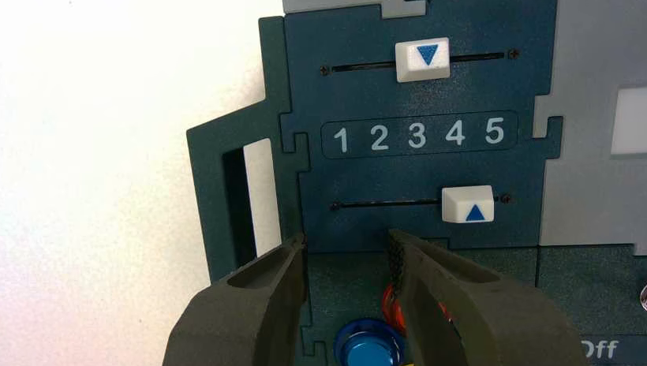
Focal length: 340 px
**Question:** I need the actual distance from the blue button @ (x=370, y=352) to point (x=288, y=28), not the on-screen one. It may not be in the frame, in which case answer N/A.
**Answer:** About 14.3 cm

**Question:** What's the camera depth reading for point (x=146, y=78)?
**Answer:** About 23.1 cm

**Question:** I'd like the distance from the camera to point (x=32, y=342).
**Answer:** About 29.6 cm

